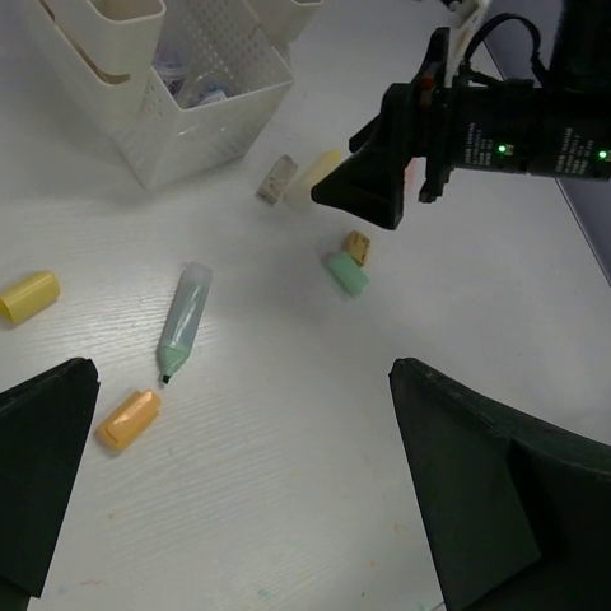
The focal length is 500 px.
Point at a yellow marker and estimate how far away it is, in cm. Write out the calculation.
Location: (138, 410)
Edges: (105, 444), (156, 393)
Apparent size = sqrt((156 - 105)**2 + (444 - 393)**2) = 72 px
True size ~ 4.7 cm
Depth = focal length * true size / apparent size = 500 * 4.7 / 72 = 32.6 cm
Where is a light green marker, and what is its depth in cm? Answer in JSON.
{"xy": [177, 337], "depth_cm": 38.0}
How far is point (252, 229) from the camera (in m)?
0.460
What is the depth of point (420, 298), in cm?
52.6
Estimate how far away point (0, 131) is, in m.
0.387
